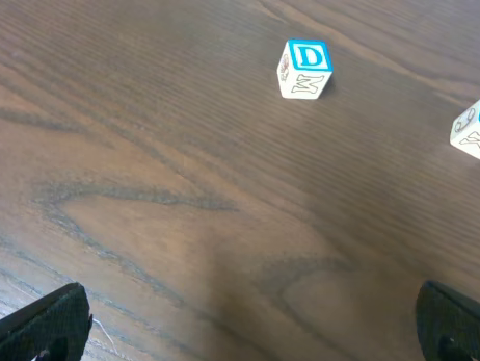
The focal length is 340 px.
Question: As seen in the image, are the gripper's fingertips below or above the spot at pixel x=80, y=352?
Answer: The gripper's fingertips appear above the spot at pixel x=80, y=352 in the image.

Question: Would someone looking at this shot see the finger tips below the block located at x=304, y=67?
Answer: Yes.

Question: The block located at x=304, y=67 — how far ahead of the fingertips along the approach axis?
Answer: 7.0 in from the fingertips.

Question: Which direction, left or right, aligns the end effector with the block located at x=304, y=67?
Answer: My answer: right.

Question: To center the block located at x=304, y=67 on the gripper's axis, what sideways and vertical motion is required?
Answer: The gripper should go 1.5 in to the right and 1.9 in up.

